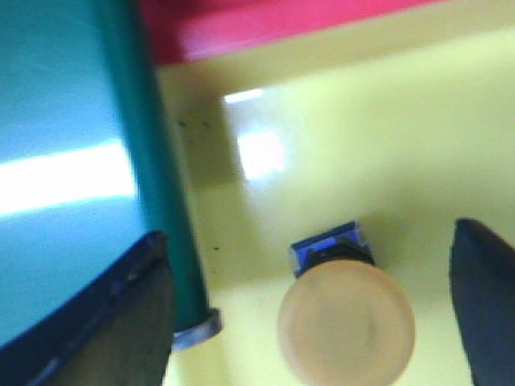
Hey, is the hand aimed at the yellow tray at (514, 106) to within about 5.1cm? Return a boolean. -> False
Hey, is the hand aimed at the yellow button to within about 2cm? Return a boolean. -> False
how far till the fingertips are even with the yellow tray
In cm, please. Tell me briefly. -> Close to 11.9cm.
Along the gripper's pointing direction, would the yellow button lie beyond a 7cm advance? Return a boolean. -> False
